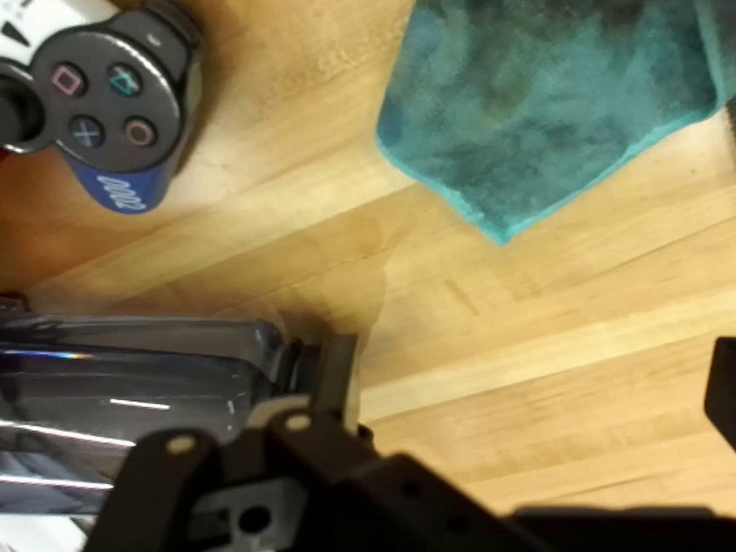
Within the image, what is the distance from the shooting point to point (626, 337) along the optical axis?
0.30 metres

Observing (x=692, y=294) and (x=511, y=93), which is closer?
(x=511, y=93)

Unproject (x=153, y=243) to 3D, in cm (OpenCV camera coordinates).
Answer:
(-9.8, -1.5, 30.5)

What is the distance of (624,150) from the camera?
0.23 meters

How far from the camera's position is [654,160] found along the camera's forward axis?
0.793ft

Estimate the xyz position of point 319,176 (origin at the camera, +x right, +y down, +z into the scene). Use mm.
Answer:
(-20, -41, 269)

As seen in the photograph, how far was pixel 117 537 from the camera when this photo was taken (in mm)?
88

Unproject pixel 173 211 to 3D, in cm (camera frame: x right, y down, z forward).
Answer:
(-8.5, -2.8, 29.0)

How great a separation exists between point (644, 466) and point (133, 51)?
33.2 cm

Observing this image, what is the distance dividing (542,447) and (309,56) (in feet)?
0.82

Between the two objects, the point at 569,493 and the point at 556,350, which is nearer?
the point at 556,350

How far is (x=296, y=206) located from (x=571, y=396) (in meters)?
0.17

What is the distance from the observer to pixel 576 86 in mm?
210

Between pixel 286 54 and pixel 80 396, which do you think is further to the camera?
pixel 80 396

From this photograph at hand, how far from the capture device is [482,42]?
0.21 m

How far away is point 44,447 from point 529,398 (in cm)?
23.0

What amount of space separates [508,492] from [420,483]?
33.0cm

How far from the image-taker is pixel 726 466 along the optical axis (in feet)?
1.15

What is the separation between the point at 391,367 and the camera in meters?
0.34

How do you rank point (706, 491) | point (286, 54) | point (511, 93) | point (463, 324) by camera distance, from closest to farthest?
point (511, 93) → point (286, 54) → point (463, 324) → point (706, 491)

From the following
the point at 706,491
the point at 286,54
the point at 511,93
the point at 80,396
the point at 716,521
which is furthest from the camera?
the point at 706,491

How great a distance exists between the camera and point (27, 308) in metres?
0.34

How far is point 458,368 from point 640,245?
11.2 centimetres
